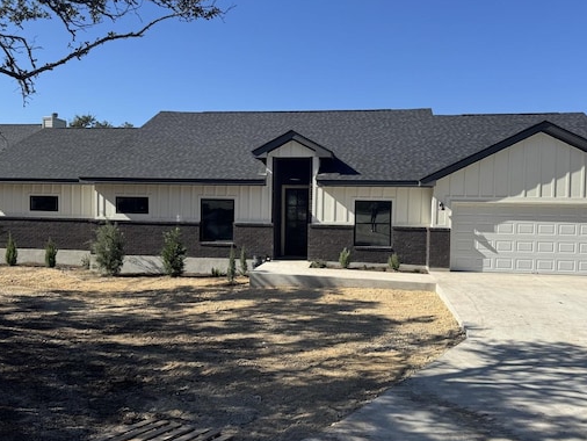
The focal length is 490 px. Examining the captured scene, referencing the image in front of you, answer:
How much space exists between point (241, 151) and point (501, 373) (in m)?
14.0

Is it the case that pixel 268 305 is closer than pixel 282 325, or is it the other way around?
pixel 282 325

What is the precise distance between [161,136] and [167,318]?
12.1m

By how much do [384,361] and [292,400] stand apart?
6.40 feet

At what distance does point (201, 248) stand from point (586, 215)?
40.6ft

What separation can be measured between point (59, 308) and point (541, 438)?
1000cm

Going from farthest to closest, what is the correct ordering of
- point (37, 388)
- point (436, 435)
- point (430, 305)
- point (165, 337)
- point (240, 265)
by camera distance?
point (240, 265), point (430, 305), point (165, 337), point (37, 388), point (436, 435)

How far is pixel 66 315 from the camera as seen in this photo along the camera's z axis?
1034 centimetres

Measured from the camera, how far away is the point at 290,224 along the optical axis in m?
17.9

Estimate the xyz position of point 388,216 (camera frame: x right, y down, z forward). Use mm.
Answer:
(3156, -135, 16550)

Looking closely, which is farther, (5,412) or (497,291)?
(497,291)

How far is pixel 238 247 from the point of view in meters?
17.2

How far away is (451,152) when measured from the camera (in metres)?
17.5

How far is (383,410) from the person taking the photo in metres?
5.14

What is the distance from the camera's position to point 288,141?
16601 mm

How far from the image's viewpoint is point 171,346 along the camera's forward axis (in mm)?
7896

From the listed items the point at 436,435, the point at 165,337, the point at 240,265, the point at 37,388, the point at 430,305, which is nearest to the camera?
the point at 436,435

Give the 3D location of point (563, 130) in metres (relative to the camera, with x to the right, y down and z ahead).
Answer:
(7.82, -2.61, 14.44)

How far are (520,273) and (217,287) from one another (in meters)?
9.15

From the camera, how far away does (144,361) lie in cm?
710

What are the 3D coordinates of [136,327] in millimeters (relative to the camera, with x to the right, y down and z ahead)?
(-2952, 2015, 9247)

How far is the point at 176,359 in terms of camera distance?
23.6ft

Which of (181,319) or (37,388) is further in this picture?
(181,319)
